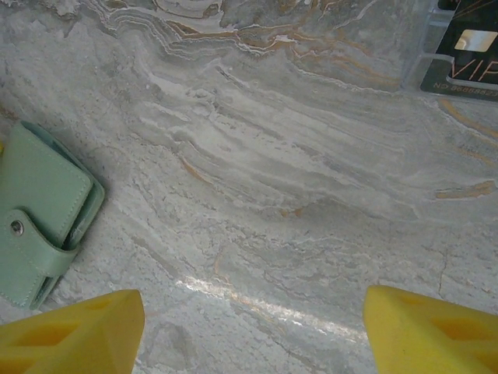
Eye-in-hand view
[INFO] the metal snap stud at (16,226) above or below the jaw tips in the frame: above
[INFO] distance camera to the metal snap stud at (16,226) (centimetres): 18.9
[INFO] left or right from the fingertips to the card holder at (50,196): left
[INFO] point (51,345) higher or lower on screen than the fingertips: lower
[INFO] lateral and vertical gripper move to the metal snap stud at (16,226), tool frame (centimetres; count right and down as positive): (-14.8, 3.1)
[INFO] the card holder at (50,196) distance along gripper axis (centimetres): 9.6
